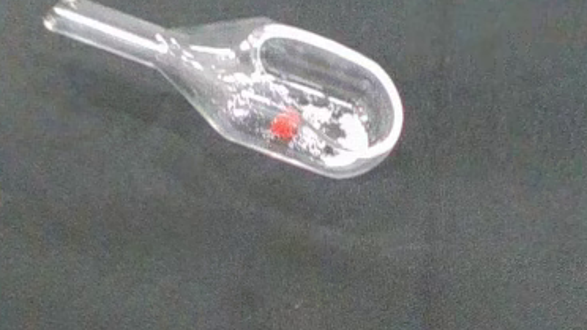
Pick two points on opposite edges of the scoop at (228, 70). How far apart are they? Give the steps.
Physical span ≈ 10.9 cm
Endpoints: (55, 4), (400, 136)
Apparent span = √((400 - 55)² + (136 - 4)²) = 369 px
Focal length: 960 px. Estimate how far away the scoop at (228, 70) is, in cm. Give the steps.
Depth = focal length × physical span / apparent span = 960 × 10.9 / 369 = 28.4 cm
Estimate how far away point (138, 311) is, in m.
0.256
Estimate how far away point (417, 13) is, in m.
0.320
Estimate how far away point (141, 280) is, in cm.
26.0
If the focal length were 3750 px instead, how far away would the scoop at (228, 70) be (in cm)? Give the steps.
Depth = focal length × physical span / apparent span = 3750 × 10.9 / 369 = 110.8 cm
